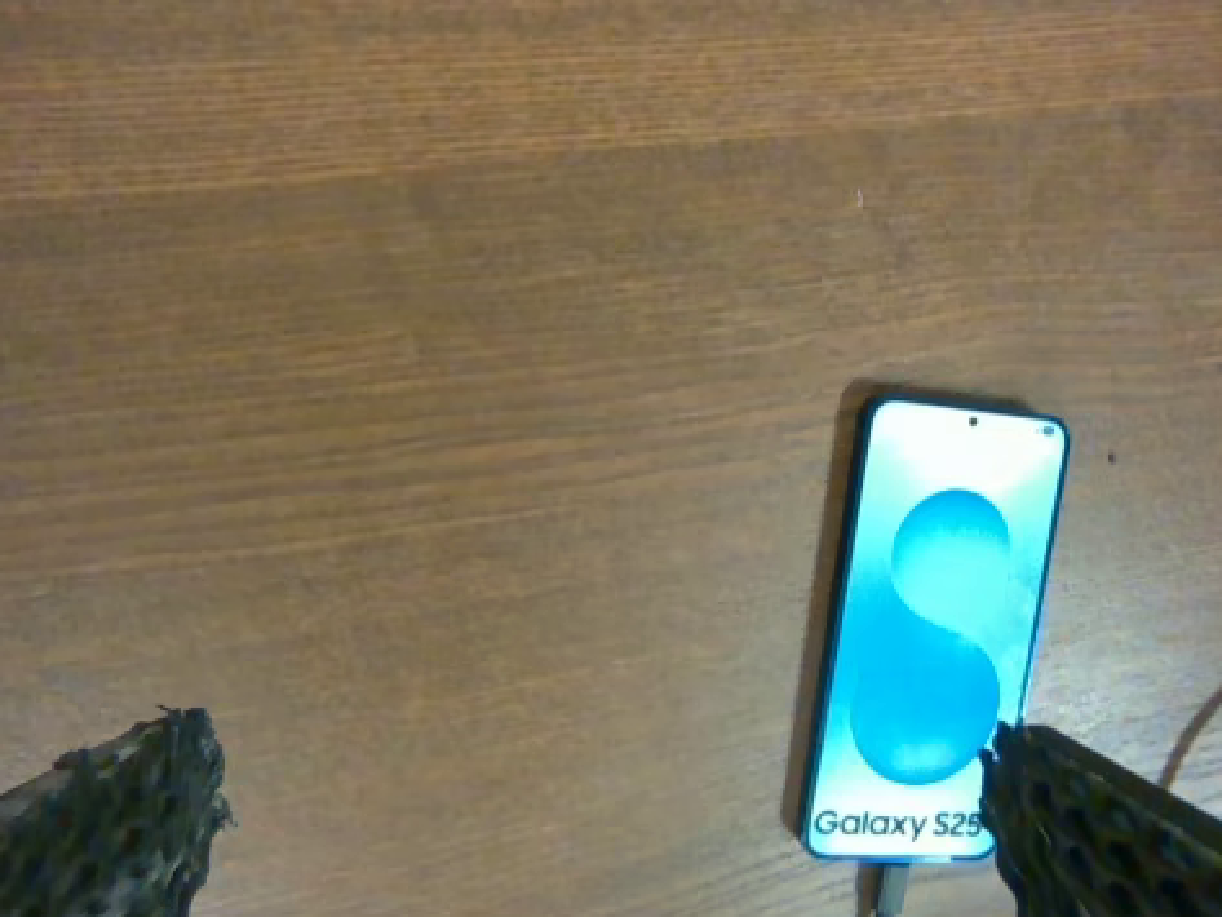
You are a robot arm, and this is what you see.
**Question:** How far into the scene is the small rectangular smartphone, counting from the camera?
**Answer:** 27.9 centimetres

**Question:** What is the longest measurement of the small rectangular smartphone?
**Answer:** 15.8 centimetres

